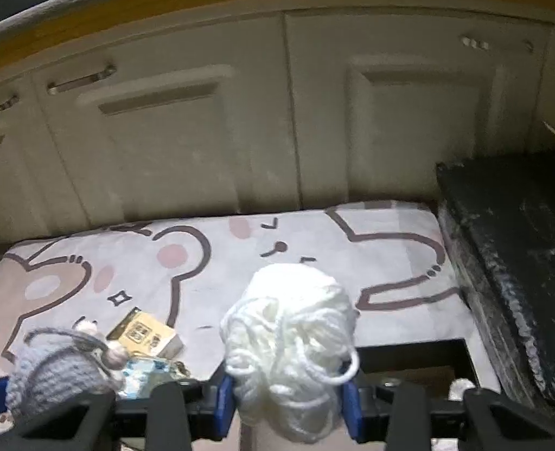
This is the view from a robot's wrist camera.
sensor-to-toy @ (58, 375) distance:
152 mm.
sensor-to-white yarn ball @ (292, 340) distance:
118 mm.
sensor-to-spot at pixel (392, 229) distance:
544 mm.
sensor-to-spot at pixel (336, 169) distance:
570 mm.
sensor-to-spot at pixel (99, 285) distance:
525 mm.
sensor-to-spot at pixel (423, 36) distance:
438 mm.
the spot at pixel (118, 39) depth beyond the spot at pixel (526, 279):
78 mm.
